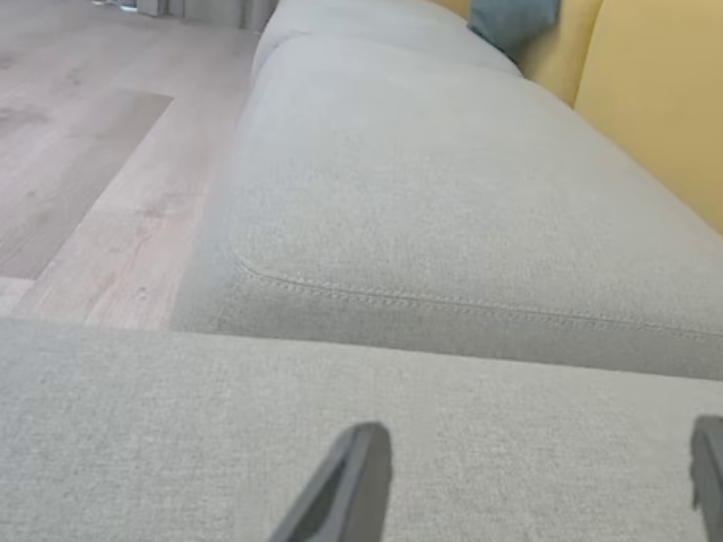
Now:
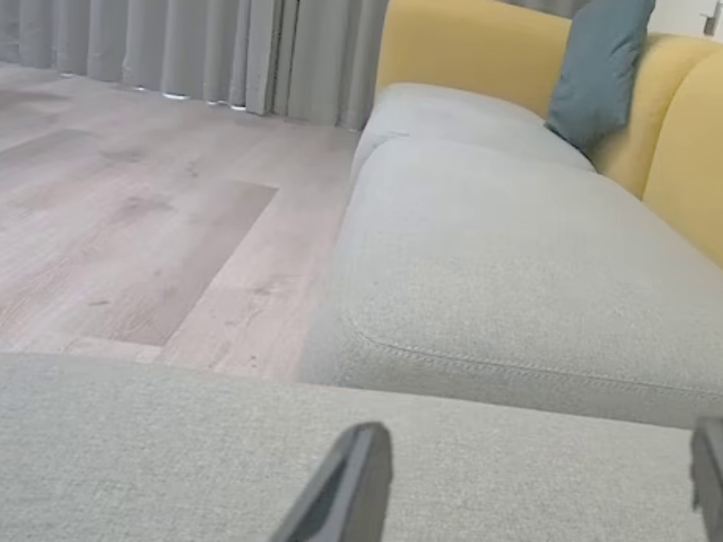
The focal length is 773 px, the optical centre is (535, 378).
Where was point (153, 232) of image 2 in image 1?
[27, 148]
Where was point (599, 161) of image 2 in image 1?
[526, 65]
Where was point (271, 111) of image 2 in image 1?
[166, 11]
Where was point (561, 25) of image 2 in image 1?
out of view
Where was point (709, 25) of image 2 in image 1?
out of view
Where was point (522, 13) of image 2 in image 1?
out of view
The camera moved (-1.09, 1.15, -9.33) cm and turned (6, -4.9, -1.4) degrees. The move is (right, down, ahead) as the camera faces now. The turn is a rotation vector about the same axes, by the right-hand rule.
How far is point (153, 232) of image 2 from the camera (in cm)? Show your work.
Same point in image 1: (27, 148)
Lens distortion: too large to triangulate
Estimated depth ≈ 174.1 cm
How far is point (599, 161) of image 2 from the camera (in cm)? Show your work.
Same point in image 1: (526, 65)
Lens distortion: small
Without the rotation = (526, 65) rotated by (-6, 4.9, 1.4) degrees = (598, 156)
Disparity in y = 156 − 161 = -5 px, too small to triangulate
Estimated depth ≈ 198.7 cm
